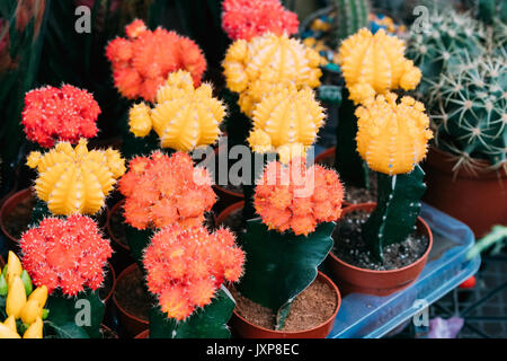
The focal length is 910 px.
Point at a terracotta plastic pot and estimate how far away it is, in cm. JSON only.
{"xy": [267, 333], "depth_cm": 48.2}
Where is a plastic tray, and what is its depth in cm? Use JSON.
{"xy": [419, 291], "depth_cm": 55.8}
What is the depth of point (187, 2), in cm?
66.9
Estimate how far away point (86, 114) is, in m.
0.486
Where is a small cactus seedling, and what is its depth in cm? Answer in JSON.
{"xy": [288, 232], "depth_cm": 46.1}
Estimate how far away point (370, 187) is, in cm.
61.0
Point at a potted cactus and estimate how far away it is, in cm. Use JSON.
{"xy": [396, 210], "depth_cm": 52.8}
